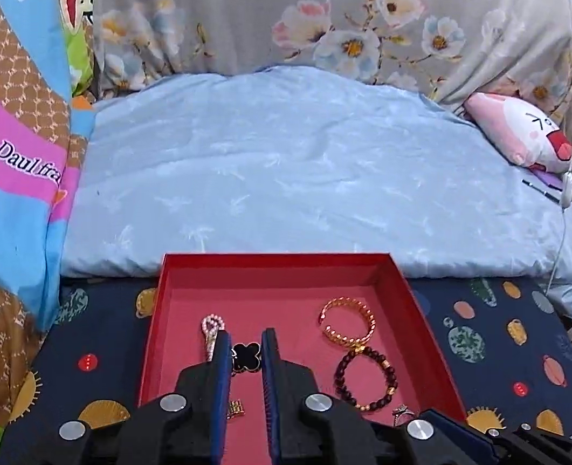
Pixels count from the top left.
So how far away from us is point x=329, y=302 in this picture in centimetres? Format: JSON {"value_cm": 33.7}
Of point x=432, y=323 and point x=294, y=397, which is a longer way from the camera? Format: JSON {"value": "point x=432, y=323"}
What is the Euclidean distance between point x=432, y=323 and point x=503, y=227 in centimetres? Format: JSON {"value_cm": 27.5}
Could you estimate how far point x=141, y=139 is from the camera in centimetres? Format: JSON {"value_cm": 55.4}
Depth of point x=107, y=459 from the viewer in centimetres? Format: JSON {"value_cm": 5.4}
